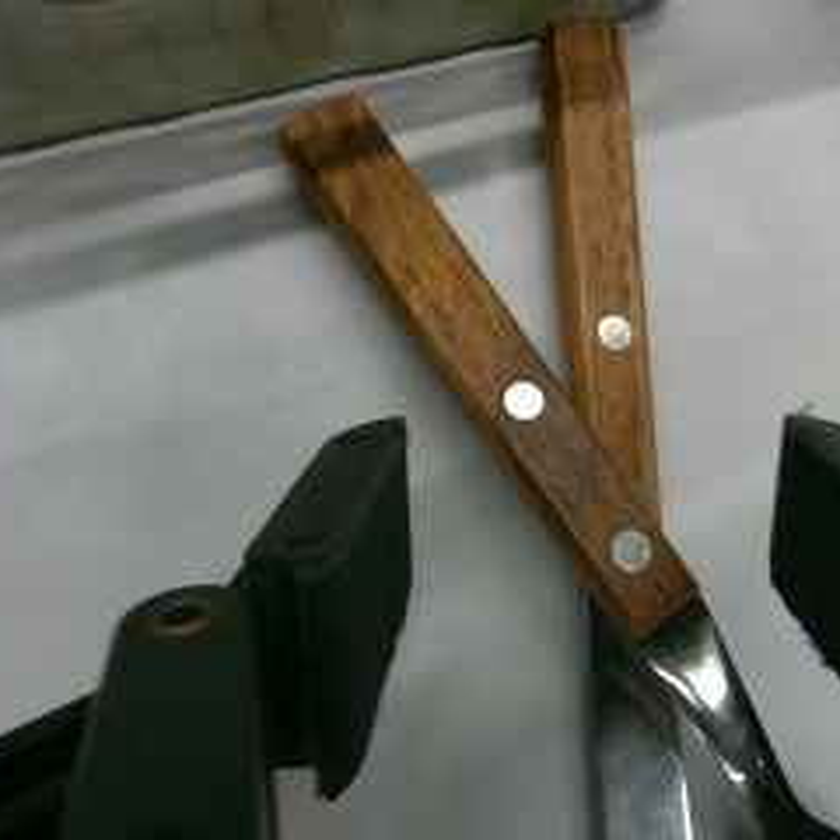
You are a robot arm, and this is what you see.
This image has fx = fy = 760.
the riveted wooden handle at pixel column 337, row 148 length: 98 mm
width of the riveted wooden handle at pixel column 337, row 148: 13 mm
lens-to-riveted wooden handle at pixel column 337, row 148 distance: 122 mm
